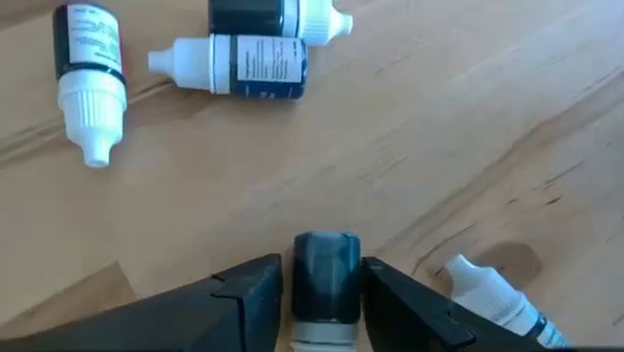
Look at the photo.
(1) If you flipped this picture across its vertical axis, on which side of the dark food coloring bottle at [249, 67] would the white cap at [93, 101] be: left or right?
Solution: Right
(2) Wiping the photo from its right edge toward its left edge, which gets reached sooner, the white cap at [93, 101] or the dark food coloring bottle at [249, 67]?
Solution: The dark food coloring bottle
